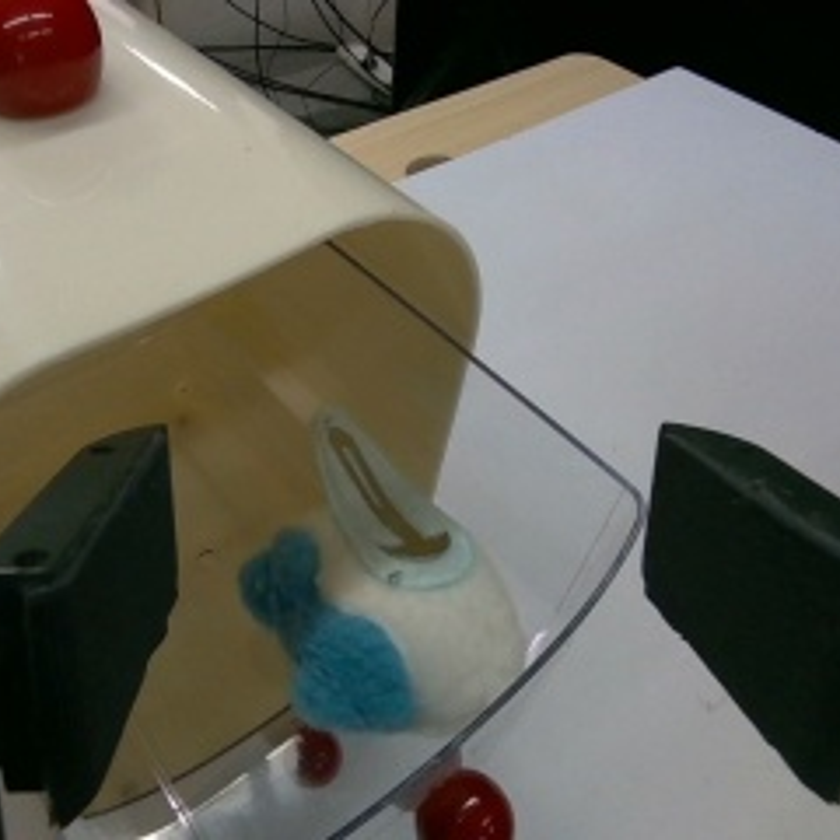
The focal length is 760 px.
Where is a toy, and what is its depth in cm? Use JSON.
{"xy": [397, 638], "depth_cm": 15.2}
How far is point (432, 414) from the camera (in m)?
0.19
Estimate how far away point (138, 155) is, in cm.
12.8
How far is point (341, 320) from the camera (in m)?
0.20
